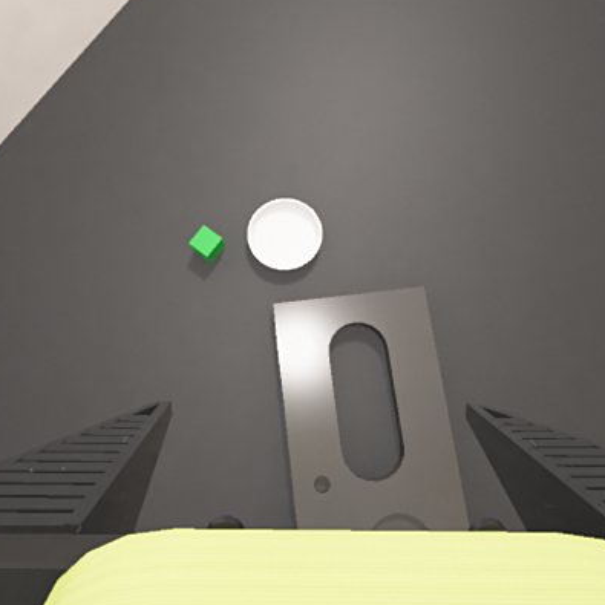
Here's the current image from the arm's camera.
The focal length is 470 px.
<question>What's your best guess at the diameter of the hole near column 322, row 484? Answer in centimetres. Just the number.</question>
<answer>1.1</answer>
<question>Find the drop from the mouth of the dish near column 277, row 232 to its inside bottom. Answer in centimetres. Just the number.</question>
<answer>0.9</answer>
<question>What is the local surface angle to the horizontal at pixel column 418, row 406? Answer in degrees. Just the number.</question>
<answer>0</answer>
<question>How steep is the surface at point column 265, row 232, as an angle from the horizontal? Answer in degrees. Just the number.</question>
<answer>1</answer>
